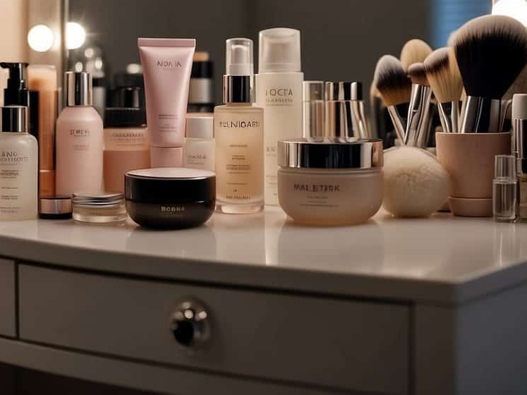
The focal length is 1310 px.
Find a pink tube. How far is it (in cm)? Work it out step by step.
Pixel: (166, 95)
Endpoints: (166, 166), (167, 38)
Apparent span = sqrt((167 - 166)**2 + (166 - 38)**2) = 128 px
Real span ~ 12.1 cm
Depth = focal length * real span / apparent span = 1310 * 12.1 / 128 = 123.8 cm
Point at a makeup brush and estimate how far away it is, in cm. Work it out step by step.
Pixel: (489, 67)
Endpoints: (475, 132), (500, 16)
Apparent span = sqrt((500 - 475)**2 + (132 - 16)**2) = 119 px
Real span ~ 10.6 cm
Depth = focal length * real span / apparent span = 1310 * 10.6 / 119 = 116.7 cm
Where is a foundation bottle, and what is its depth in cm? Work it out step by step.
Pixel: (238, 136)
Endpoints: (238, 38), (240, 212)
Apparent span = sqrt((240 - 238)**2 + (212 - 38)**2) = 174 px
Real span ~ 15.8 cm
Depth = focal length * real span / apparent span = 1310 * 15.8 / 174 = 119.0 cm
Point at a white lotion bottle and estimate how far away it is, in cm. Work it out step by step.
Pixel: (278, 95)
Endpoints: (274, 204), (281, 27)
Apparent span = sqrt((281 - 274)**2 + (204 - 27)**2) = 177 px
Real span ~ 16.7 cm
Depth = focal length * real span / apparent span = 1310 * 16.7 / 177 = 123.6 cm
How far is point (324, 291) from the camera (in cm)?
94.2
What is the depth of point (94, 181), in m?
1.201
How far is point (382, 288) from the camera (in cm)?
92.4
